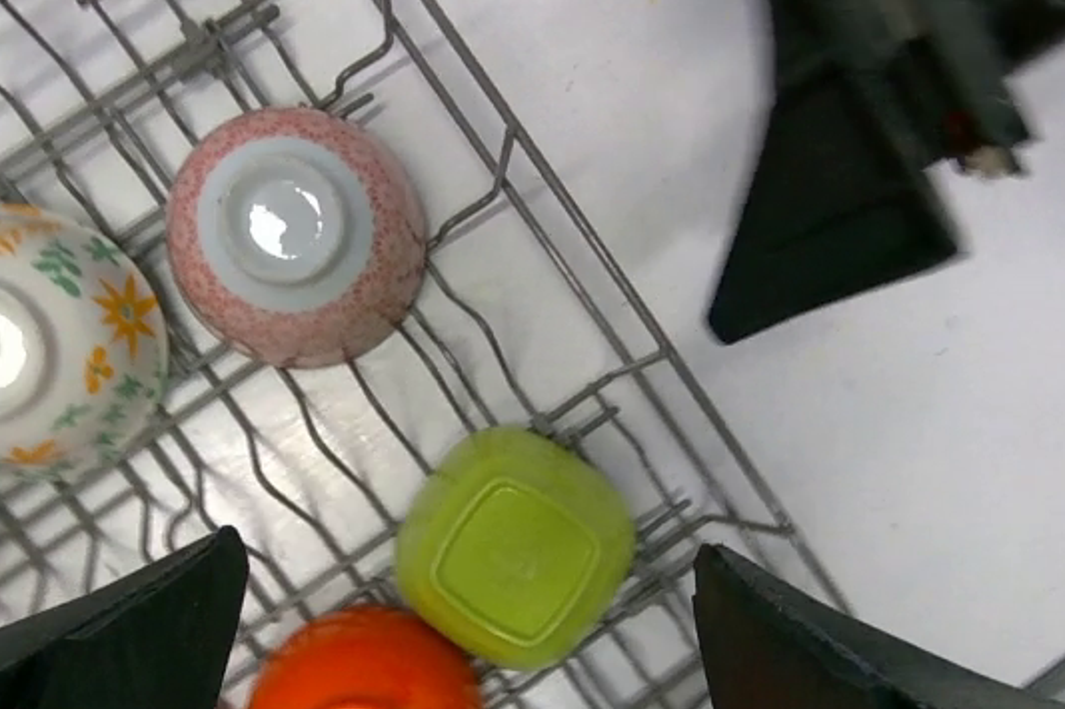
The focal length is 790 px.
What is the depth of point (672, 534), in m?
0.389
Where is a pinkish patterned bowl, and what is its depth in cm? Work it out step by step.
Pixel: (294, 214)
Edges: (295, 108), (295, 366)
Size in pixels = 366 - 108 = 258 px
Physical size ≈ 10.7 cm
Depth = focal length · physical size / size in pixels = 790 · 10.7 / 258 = 32.8 cm
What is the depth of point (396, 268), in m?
0.337
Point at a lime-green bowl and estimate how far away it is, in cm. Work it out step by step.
Pixel: (516, 538)
Edges: (452, 637), (578, 457)
Size in pixels = √((578 - 452)² + (637 - 457)²) = 220 px
Physical size ≈ 9.5 cm
Depth = focal length · physical size / size in pixels = 790 · 9.5 / 220 = 34.1 cm
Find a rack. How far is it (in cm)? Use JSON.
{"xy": [58, 98], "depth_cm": 36.0}
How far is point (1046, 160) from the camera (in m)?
0.406
